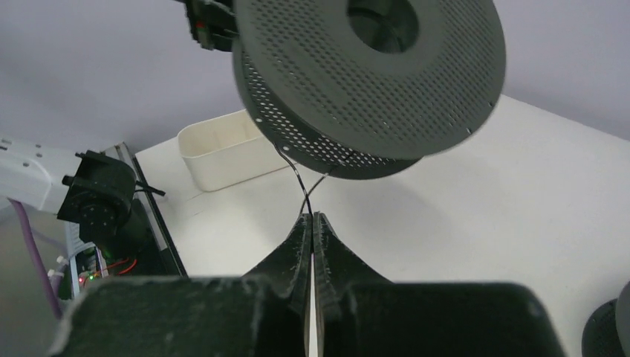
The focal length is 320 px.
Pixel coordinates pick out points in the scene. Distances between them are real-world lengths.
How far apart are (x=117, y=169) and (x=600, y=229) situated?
630mm

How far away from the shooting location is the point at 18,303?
1.389 feet

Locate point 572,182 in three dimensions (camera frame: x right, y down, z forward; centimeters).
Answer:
(39.0, 0.2, 48.2)

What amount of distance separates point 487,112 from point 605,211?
14.27 inches

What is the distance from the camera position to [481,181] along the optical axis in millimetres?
503

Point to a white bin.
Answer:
[223,149]

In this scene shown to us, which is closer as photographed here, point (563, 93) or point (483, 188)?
point (483, 188)

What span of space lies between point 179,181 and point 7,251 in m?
0.268

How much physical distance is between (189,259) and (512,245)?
43.6 centimetres

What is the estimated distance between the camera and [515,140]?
22.28 inches

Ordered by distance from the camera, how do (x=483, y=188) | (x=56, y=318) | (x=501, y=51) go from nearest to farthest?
(x=501, y=51) < (x=56, y=318) < (x=483, y=188)

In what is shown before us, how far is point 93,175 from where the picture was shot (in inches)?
14.84

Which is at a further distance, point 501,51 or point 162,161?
point 162,161

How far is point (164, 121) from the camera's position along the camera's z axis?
0.721 meters

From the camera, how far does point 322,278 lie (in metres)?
0.076

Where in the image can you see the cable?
(301, 185)

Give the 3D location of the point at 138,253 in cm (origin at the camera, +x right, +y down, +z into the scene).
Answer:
(-25.2, 10.2, 45.3)

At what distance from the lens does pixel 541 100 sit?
639mm

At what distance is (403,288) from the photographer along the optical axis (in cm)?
3.2
